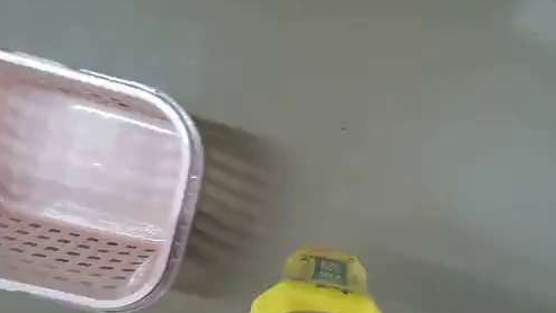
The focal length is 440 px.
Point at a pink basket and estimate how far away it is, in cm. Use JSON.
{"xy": [88, 159], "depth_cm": 52.0}
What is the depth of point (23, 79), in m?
0.465
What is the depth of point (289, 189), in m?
0.558
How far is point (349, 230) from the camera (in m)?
0.573
